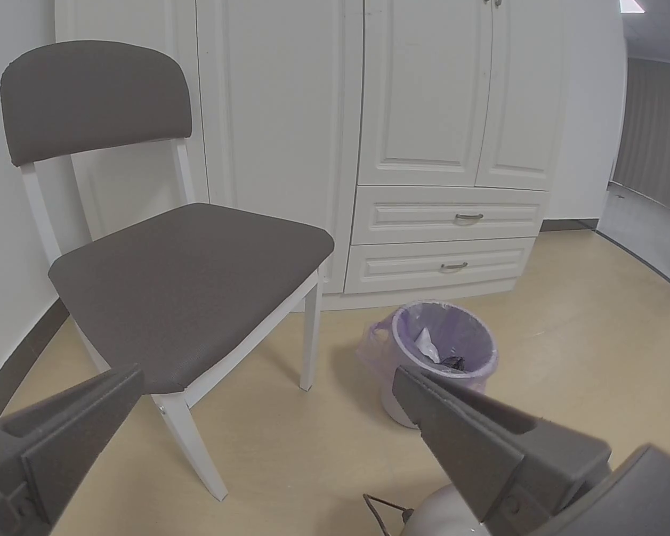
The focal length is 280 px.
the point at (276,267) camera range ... 14.7 inches
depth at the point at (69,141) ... 11.0 inches
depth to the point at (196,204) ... 22.2 inches
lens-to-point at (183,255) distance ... 14.5 inches
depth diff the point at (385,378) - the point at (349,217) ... -7.8 inches
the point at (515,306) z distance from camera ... 42.5 inches
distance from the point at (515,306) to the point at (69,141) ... 57.5 inches
